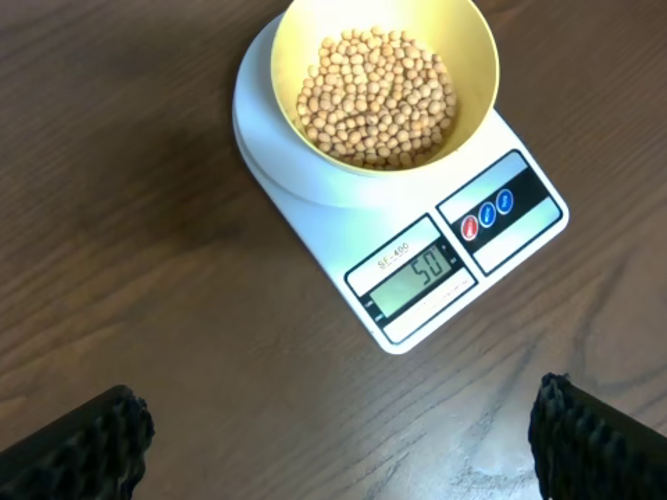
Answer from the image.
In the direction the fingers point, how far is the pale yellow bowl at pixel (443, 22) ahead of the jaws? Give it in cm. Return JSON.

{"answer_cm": 21.7}

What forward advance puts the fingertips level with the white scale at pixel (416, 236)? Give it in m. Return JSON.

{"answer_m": 0.188}

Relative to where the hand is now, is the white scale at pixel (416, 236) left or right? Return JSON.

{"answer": "right"}

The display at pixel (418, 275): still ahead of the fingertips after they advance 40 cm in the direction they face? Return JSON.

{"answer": false}

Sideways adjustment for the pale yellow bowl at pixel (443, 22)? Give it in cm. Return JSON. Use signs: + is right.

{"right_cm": 5.9}

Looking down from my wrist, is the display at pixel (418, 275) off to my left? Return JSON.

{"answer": false}

